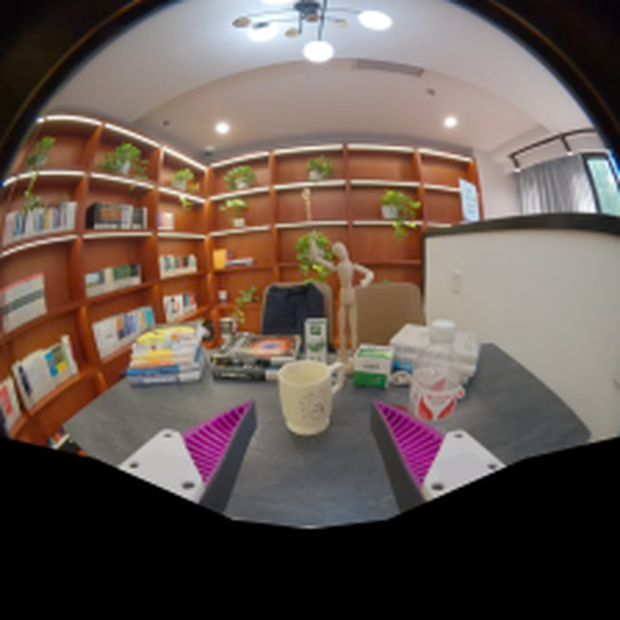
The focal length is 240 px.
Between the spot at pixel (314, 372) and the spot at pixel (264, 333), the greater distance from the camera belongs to the spot at pixel (264, 333).
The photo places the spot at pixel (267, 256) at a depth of 263 cm.
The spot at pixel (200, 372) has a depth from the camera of 60 cm.
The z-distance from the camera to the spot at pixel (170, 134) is 156 cm.
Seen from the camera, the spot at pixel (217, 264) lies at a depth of 257 cm.
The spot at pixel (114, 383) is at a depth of 127 cm.
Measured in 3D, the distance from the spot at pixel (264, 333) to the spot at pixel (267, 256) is 158 cm.
